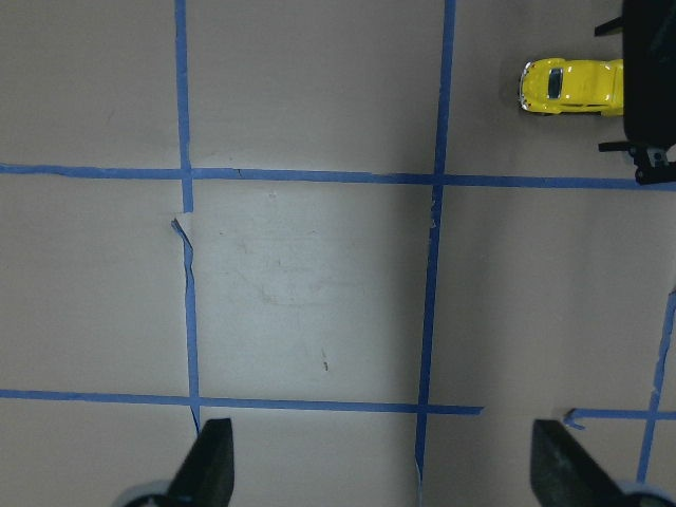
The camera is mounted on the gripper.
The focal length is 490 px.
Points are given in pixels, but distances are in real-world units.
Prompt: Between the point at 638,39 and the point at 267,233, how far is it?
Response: about 33.5 cm

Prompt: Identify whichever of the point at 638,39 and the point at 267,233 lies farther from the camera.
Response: the point at 267,233

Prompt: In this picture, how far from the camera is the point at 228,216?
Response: about 47.9 cm

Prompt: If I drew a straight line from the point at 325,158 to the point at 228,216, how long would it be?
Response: about 11.0 cm

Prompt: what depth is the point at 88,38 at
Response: about 44.8 cm

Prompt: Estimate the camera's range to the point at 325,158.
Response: about 46.6 cm

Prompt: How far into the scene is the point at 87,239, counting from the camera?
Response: about 48.7 cm

